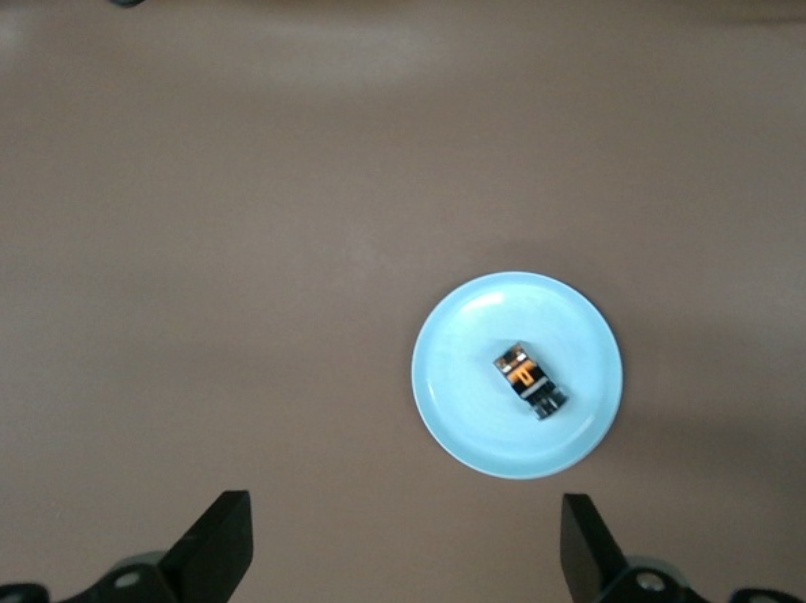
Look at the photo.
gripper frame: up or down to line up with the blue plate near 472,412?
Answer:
down
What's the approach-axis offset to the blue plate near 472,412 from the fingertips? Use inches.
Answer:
12.8 in
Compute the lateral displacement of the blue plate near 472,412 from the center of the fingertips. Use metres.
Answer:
right 0.041 m
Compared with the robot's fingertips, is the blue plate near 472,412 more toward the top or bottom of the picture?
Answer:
top
